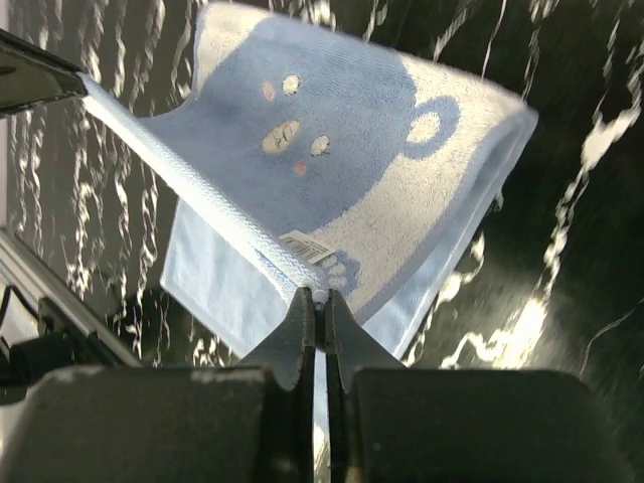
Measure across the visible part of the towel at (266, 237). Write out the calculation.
True size ≈ 27.2 cm
Opposite edges: (232, 349), (330, 33)
Size in the image = √((330 - 232)² + (349 - 33)²) = 331 px
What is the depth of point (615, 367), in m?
0.20
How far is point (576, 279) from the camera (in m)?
0.20
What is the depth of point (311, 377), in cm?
6.9
